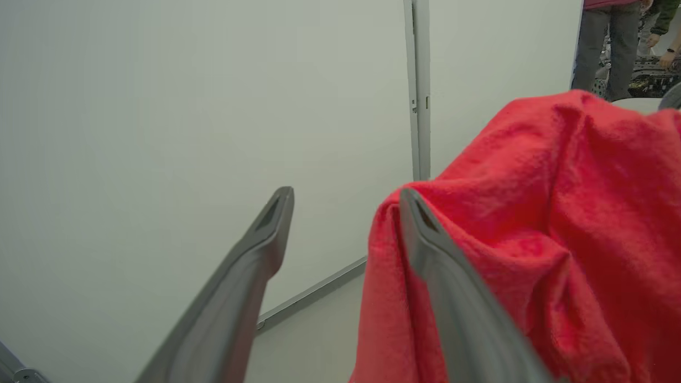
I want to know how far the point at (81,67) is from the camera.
Roughly 357 mm

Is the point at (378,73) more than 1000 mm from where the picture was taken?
No

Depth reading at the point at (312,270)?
Roughly 725 mm

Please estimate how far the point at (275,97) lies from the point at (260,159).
Roughly 130 mm

